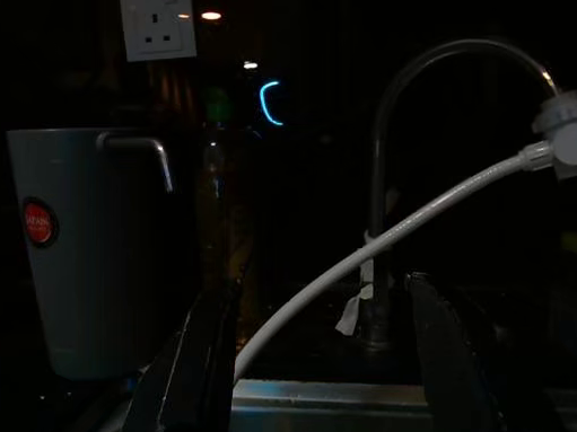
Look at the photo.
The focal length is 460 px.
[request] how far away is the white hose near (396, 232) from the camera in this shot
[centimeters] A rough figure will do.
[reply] 36
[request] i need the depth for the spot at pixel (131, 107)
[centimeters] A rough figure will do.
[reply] 53
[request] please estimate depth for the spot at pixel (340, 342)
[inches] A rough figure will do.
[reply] 20
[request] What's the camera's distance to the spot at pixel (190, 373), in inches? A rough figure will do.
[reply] 3
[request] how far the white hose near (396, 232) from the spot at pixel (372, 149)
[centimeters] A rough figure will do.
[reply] 12
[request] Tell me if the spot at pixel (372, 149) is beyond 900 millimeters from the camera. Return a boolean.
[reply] False
